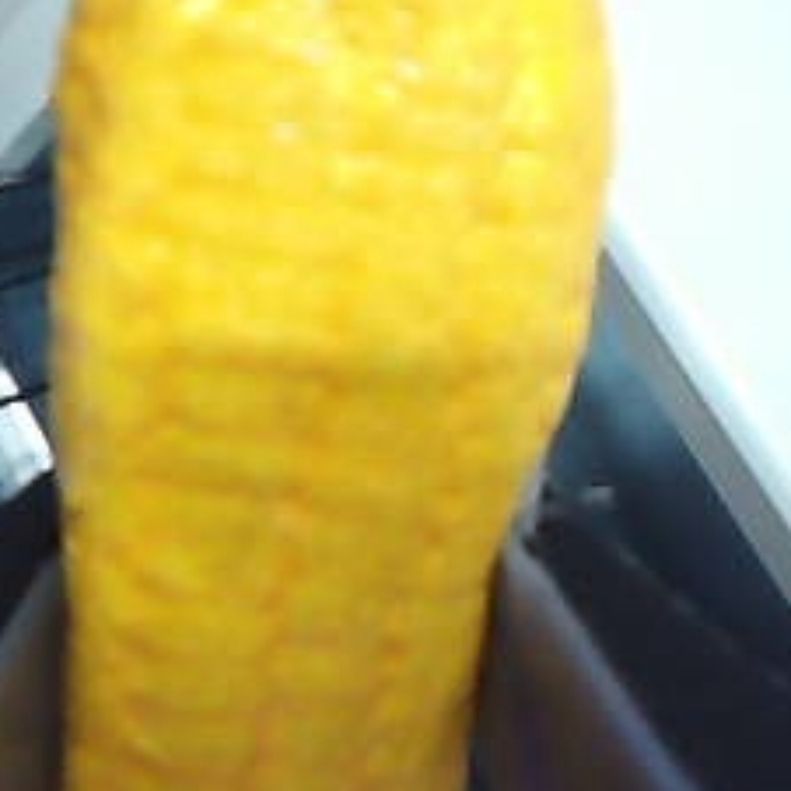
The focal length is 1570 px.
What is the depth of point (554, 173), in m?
0.096
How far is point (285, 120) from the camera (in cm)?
9.1
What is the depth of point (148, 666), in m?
0.101
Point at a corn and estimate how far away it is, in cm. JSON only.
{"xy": [330, 99], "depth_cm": 9.1}
